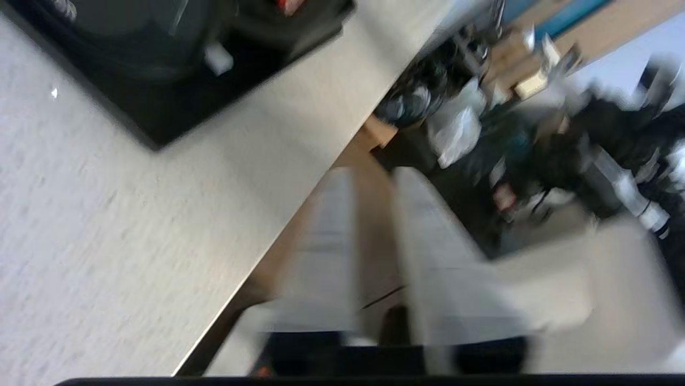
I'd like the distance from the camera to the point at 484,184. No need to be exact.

It's roughly 64 cm from the lens.

